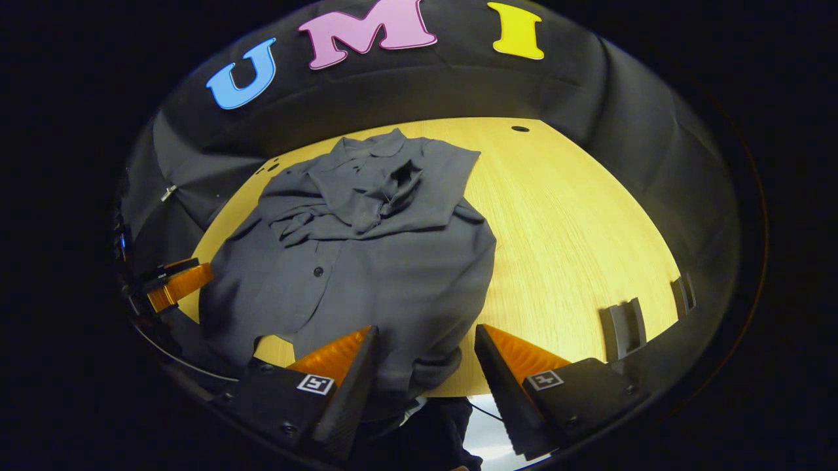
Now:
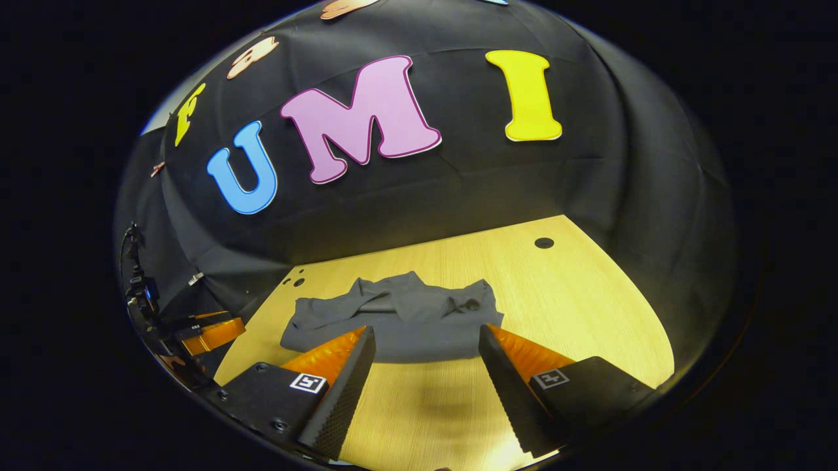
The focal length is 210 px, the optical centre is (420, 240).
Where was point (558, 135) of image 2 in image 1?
[540, 57]
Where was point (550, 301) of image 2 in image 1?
[526, 159]
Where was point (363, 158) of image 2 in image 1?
[363, 49]
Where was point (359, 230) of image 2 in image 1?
[344, 111]
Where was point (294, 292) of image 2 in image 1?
[266, 176]
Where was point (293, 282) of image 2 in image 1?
[267, 169]
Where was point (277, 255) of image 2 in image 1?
[253, 150]
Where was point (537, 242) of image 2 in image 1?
[515, 127]
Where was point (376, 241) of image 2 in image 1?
[358, 123]
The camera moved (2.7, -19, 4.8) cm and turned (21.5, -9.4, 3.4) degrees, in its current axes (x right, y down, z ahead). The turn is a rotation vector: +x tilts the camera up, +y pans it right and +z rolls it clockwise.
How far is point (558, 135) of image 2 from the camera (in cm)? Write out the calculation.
Same point in image 1: (540, 57)
Lens distortion: too large to triangulate
Depth by eye ≈ 38.3 cm
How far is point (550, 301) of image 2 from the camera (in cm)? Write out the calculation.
Same point in image 1: (526, 159)
Lens distortion: too large to triangulate
Depth by eye ≈ 31.5 cm
